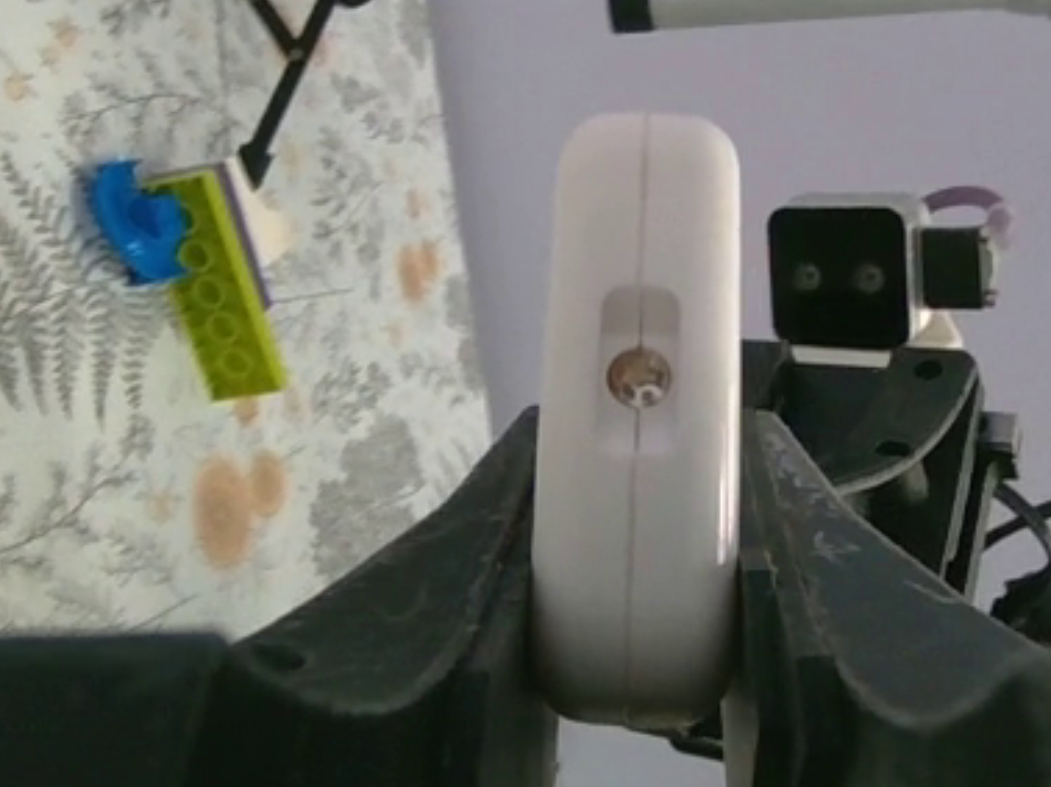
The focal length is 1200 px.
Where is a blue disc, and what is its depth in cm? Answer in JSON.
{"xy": [137, 218], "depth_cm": 44.9}
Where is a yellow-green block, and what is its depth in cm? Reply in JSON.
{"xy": [223, 301], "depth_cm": 48.4}
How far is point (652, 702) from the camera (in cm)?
9.9
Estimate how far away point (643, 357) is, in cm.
10.1
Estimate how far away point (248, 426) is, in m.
0.526
